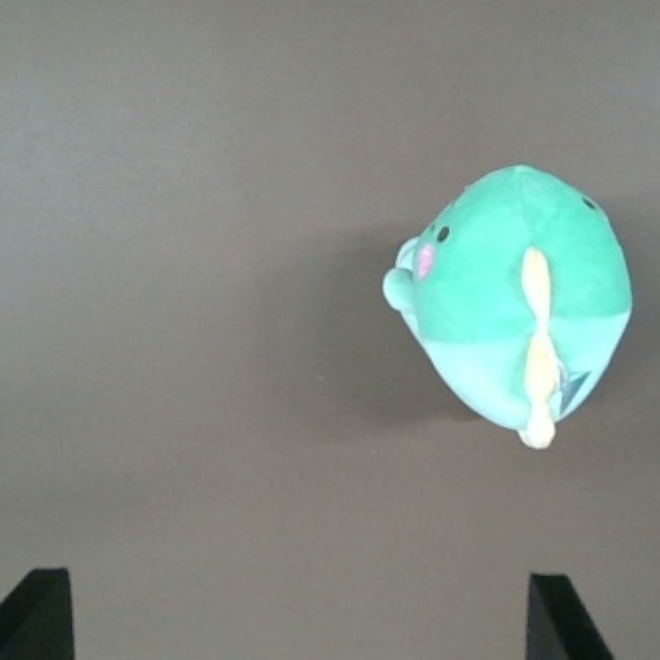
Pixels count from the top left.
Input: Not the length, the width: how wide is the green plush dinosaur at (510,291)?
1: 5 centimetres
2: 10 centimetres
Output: 2: 10 centimetres
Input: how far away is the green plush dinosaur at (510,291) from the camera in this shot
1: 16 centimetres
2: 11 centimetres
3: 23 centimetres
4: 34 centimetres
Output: 4: 34 centimetres
